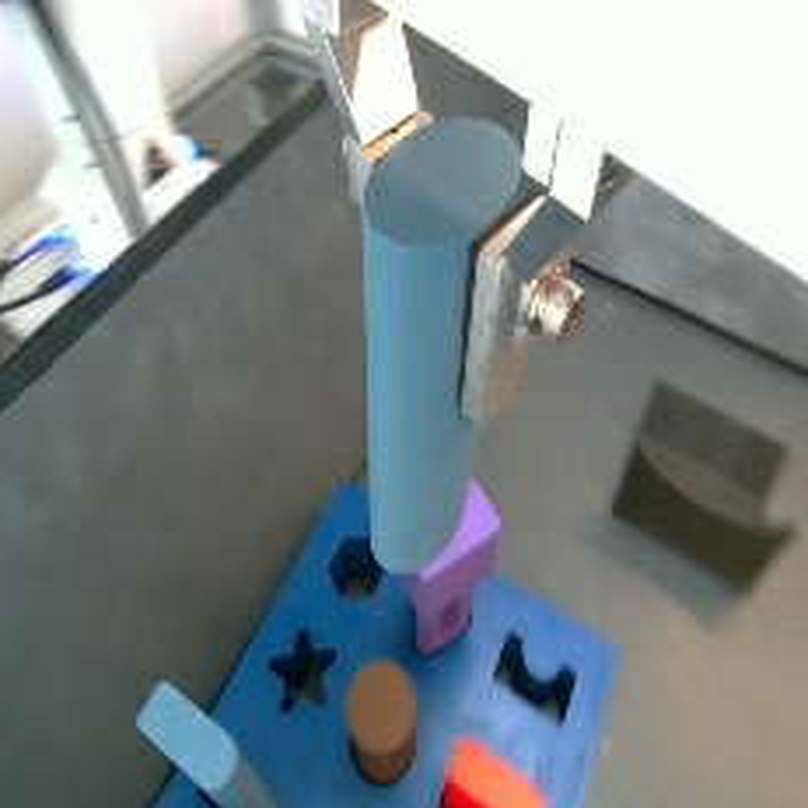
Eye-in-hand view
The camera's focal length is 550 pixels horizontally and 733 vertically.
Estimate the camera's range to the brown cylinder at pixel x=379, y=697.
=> 31.7 centimetres
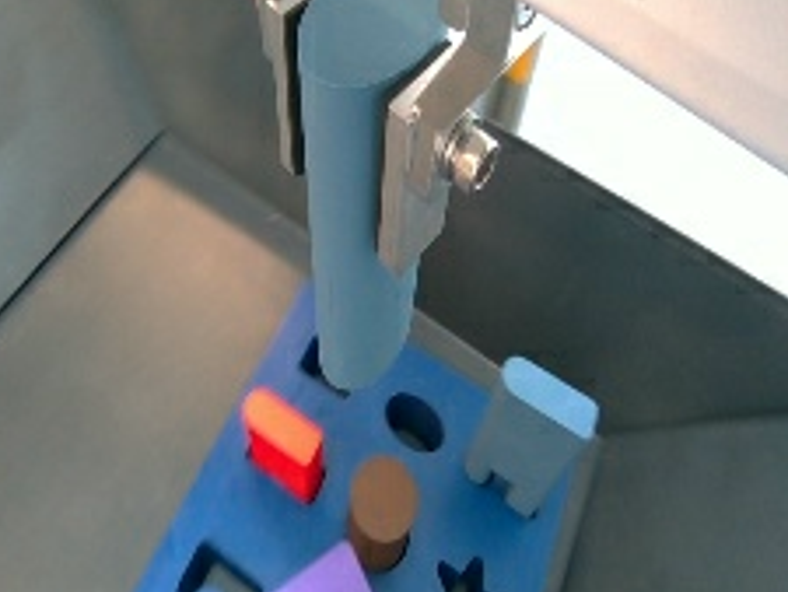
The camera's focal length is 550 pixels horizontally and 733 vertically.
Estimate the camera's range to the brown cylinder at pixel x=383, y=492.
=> 32.9 centimetres
